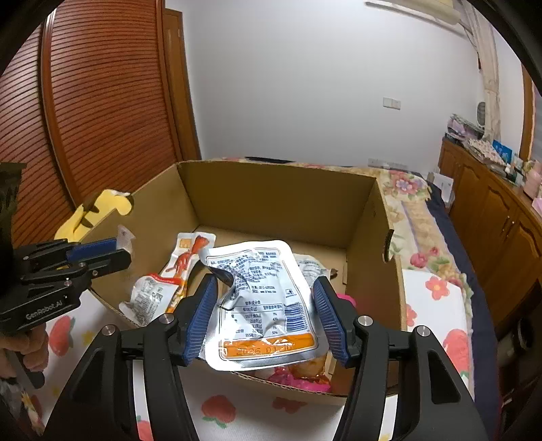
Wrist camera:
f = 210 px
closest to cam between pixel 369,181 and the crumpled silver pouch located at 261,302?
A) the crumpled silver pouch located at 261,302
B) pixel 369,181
A)
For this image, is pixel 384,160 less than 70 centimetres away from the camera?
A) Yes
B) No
B)
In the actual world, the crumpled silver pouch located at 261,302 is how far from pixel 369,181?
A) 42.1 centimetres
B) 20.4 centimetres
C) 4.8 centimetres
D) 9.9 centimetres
B)
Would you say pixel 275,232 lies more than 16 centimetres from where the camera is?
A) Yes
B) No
A)
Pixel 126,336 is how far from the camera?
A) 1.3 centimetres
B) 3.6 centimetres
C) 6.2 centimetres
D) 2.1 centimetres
C)
